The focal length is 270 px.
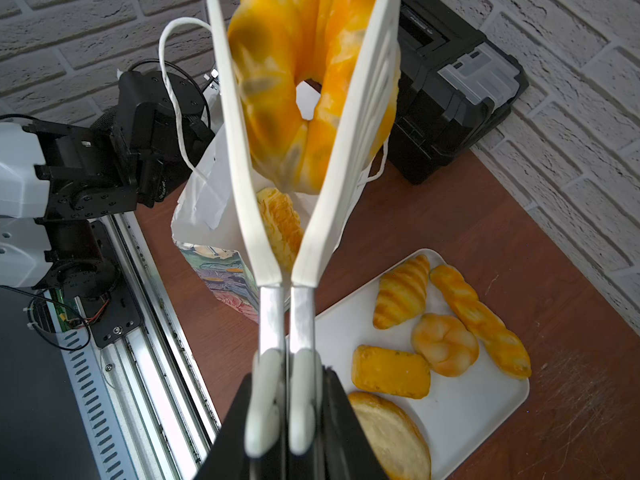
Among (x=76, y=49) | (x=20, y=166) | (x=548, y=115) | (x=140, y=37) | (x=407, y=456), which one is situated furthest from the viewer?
(x=548, y=115)

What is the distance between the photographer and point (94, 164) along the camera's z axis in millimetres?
225

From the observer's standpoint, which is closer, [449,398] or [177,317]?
[177,317]

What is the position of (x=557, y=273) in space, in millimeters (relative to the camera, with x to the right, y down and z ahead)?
(454, 60, 578)

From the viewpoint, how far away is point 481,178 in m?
0.626

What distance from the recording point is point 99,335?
37.8 cm

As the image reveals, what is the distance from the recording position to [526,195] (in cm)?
60.5

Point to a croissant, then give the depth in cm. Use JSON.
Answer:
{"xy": [402, 293], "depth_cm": 45.4}

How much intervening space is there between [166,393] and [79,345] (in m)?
0.149

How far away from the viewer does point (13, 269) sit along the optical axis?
248 mm

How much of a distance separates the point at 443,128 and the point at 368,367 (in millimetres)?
370

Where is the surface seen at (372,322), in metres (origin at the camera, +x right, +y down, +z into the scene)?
(0.084, 0.130, 0.473)

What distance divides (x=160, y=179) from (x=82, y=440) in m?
0.358

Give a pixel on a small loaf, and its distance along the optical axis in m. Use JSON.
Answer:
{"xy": [390, 373], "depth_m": 0.409}

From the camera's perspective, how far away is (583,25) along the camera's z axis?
43.7 cm

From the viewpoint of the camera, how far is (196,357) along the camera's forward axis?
404 millimetres

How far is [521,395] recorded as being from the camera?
1.578ft

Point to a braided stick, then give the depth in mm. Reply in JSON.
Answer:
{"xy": [478, 321], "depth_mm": 473}

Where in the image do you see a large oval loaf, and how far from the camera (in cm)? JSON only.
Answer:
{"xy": [390, 437], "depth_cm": 37.0}

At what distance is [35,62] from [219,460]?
0.645 metres

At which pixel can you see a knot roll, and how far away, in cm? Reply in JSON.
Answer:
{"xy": [444, 345], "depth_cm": 44.8}

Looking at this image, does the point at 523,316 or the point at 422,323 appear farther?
the point at 523,316

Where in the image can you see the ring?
[296, 105]
